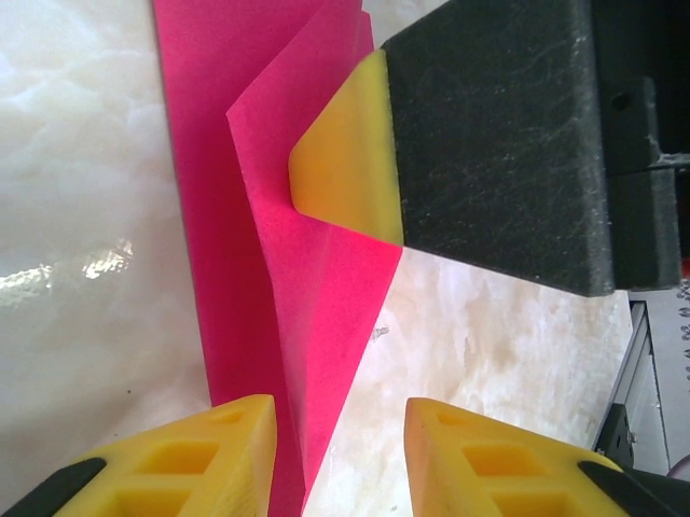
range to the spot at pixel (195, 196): 4.4 inches.
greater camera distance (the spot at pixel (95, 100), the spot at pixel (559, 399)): The spot at pixel (559, 399).
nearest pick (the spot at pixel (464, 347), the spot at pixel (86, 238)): The spot at pixel (86, 238).
